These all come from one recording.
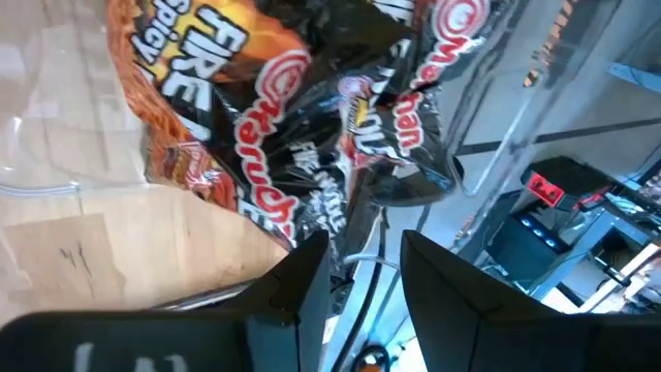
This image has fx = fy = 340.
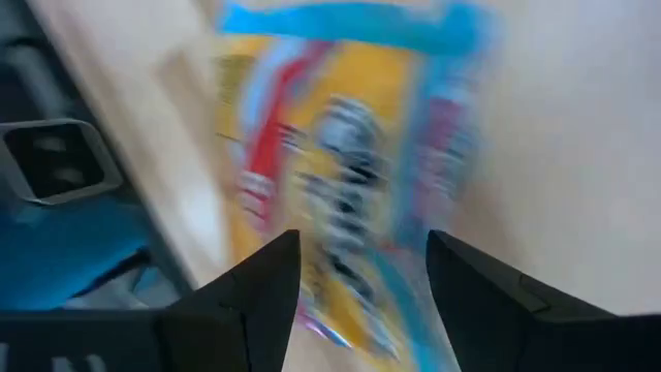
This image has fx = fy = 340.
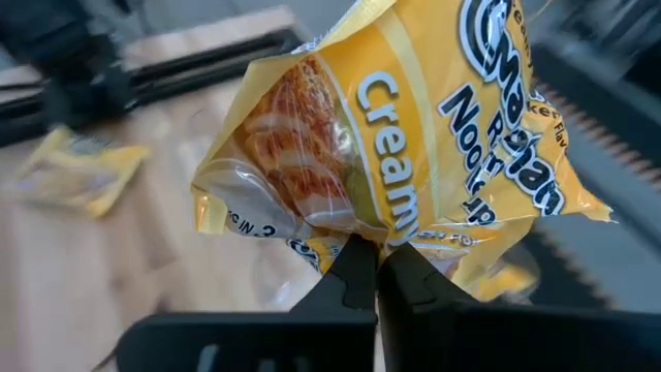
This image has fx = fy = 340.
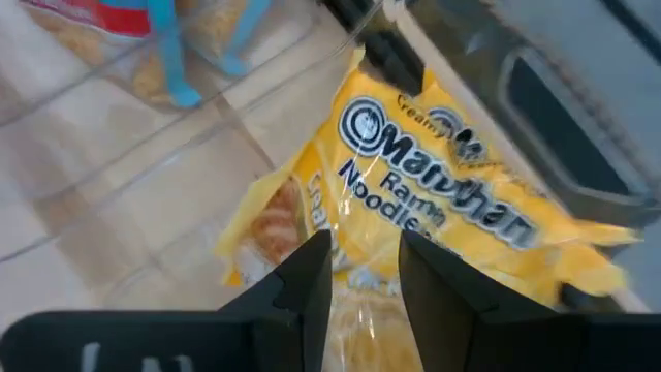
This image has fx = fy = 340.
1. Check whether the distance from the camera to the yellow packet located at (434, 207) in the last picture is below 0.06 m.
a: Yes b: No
b
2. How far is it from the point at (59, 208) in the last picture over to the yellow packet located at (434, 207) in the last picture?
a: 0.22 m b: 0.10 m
a
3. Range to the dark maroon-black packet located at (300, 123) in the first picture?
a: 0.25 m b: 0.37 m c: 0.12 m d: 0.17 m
c
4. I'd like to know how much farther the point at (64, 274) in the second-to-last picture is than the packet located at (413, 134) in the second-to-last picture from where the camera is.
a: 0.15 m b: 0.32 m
b
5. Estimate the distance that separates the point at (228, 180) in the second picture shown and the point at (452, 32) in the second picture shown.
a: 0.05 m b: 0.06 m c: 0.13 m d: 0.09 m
c
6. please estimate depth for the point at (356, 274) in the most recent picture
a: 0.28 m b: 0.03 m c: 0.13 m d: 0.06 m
c
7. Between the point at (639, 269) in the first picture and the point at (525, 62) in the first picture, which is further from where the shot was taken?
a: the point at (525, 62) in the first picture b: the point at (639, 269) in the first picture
b
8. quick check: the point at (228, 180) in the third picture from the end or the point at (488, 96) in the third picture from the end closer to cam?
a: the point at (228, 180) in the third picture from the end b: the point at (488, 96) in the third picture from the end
b
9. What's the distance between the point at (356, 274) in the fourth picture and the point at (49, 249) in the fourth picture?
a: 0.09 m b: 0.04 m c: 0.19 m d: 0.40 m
c
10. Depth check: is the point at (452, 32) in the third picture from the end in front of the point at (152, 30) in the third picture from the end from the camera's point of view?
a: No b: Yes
b
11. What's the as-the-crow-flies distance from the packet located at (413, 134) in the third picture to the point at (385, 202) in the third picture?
0.02 m
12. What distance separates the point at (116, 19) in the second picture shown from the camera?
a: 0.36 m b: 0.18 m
b
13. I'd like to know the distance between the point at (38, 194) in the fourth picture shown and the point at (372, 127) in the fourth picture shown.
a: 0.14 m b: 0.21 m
b
